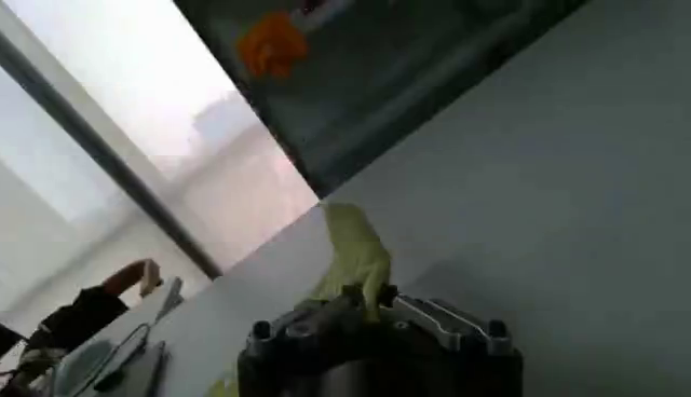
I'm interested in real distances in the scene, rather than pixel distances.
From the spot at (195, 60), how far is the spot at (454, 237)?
The direct distance between the spot at (195, 60) and the spot at (454, 237) works out to 60.4 inches.

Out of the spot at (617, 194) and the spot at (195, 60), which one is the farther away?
Of the spot at (617, 194) and the spot at (195, 60), the more distant from the viewpoint is the spot at (195, 60).

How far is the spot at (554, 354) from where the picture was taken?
The camera is separated from the spot at (554, 354) by 7.6 inches.

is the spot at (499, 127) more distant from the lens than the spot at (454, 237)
Yes.

